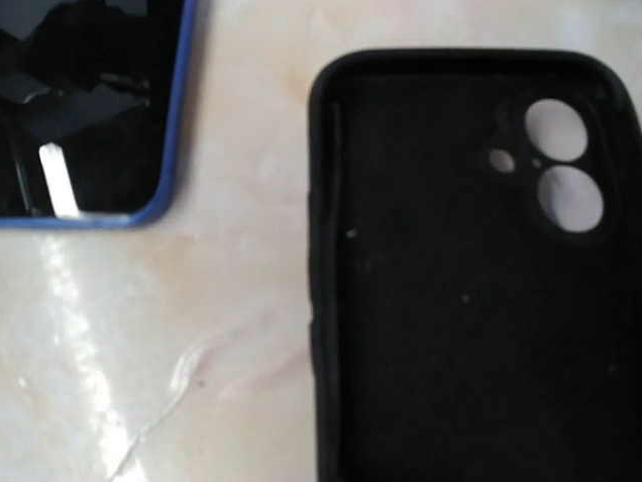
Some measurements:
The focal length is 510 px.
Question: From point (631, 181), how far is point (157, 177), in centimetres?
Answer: 12.1 cm

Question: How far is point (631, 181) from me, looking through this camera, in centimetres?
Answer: 11.8 cm

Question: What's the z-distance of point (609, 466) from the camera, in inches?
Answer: 4.1 in

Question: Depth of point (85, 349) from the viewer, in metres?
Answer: 0.123 m

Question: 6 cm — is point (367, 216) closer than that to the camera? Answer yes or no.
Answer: no

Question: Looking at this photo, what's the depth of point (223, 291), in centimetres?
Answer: 12.6 cm

